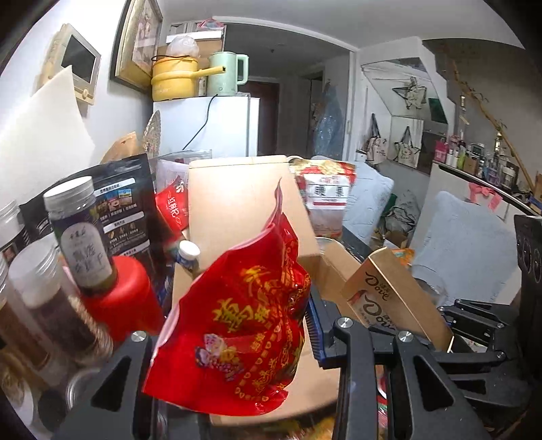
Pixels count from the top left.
[request] I'd like the distance from the camera to the open cardboard box located at x=237, y=200. [inches]
[reply] About 15.6 inches.
[request] I'd like the distance from the camera to the black pouch located at x=125, y=203. [inches]
[reply] About 10.0 inches.
[request] I'd like the distance from the camera to the spot at x=253, y=224. [inches]
[reply] About 14.9 inches.
